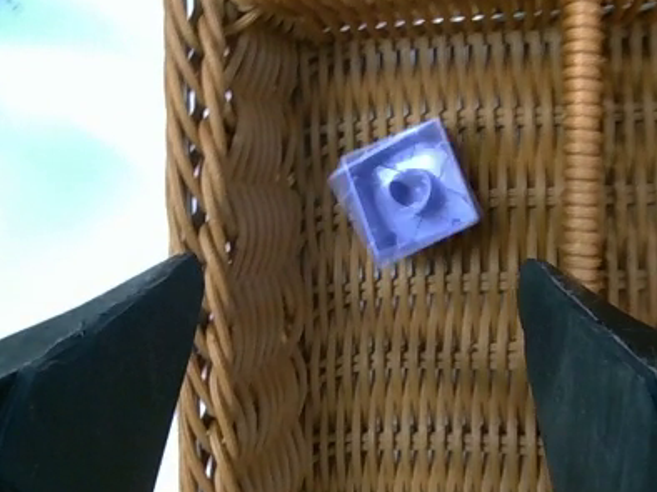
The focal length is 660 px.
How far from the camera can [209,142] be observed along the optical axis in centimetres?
17.2

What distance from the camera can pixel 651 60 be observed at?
179 millimetres

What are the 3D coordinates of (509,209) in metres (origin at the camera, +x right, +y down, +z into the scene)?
(0.056, -0.011, 0.199)

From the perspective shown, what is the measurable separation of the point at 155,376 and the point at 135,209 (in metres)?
0.14

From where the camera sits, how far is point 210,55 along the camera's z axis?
0.554 ft

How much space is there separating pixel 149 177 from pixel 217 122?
0.283 feet

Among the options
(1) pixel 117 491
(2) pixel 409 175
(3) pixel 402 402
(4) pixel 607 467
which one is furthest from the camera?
(3) pixel 402 402

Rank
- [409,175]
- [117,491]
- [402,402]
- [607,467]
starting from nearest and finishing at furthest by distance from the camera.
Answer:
[607,467], [117,491], [409,175], [402,402]

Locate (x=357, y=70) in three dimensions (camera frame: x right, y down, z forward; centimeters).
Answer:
(0.9, -5.7, 20.8)

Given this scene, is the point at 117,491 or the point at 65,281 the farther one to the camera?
the point at 65,281

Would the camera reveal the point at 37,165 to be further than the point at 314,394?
Yes

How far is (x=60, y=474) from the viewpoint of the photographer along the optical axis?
0.304 feet

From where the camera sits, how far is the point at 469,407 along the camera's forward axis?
0.685 ft

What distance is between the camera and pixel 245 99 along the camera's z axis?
0.18m

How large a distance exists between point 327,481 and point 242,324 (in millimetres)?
73

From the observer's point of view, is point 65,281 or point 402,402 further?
point 65,281

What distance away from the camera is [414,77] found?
20.3cm

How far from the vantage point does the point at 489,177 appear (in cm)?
19.9

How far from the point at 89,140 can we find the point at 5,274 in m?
0.07

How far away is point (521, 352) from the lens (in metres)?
0.20

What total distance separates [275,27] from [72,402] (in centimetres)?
12.8

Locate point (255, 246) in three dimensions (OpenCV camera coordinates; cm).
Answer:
(-2.1, 0.0, 19.2)

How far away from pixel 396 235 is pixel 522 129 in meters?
0.05
